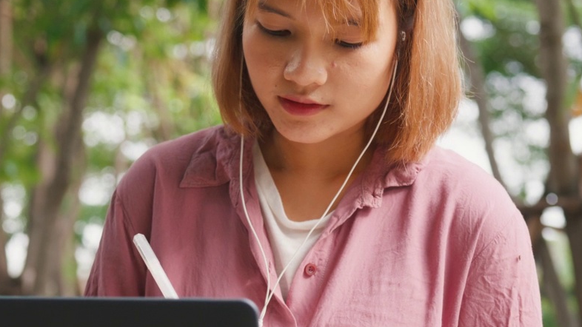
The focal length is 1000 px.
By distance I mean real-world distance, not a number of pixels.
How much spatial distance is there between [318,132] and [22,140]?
15.0ft

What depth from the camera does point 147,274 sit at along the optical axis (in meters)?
1.39

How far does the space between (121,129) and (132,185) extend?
17.8ft

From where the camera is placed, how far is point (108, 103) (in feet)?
17.8

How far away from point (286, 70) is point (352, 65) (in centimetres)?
8

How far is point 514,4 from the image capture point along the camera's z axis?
7.45 meters

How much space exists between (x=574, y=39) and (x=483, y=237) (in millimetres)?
5495

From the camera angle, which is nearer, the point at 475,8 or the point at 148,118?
the point at 475,8

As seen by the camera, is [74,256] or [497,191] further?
[74,256]

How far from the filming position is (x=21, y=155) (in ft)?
15.1

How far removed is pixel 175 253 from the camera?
137 cm

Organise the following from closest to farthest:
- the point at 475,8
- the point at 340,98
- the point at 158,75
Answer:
the point at 340,98, the point at 475,8, the point at 158,75

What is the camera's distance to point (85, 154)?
241 inches

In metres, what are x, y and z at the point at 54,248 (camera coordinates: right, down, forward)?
(-1.03, 0.37, 4.35)

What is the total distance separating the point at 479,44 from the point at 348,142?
6500 mm

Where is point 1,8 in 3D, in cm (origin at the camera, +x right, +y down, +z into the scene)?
(-128, -69, 439)

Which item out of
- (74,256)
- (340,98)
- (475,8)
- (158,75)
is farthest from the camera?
(74,256)

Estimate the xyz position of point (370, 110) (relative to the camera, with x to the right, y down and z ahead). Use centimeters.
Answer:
(11, -7, 133)

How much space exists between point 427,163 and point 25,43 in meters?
3.43

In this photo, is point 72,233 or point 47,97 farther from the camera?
point 72,233

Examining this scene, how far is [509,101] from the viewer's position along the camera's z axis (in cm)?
802

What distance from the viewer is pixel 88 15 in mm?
3705

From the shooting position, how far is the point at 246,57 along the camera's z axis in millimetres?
1310
